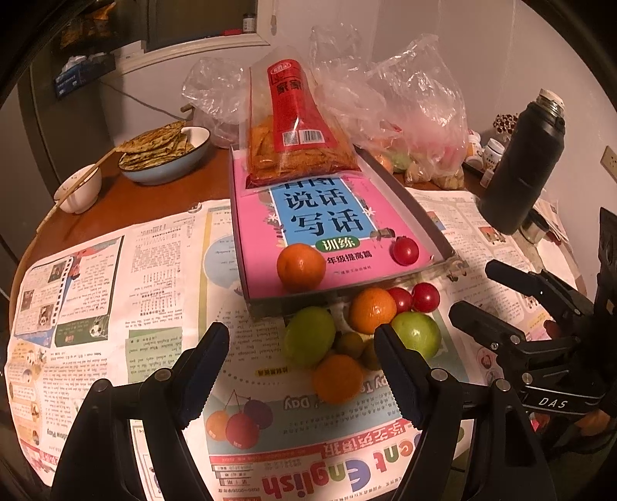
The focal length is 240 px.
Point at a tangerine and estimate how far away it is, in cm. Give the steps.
Location: (300, 265)
Endpoints: (276, 270), (325, 264)
Span in the image = √((325 − 276)² + (270 − 264)²) = 49 px
Real span ≈ 4.2 cm
Depth = focal length × real span / span in the image = 240 × 4.2 / 49 = 20.6 cm
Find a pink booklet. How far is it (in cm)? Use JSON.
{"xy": [352, 216], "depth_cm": 29.2}
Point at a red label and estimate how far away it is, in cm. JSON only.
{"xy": [300, 127], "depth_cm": 29.3}
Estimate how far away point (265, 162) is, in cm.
31.2
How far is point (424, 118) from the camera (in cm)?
28.1
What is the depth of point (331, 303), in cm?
21.2
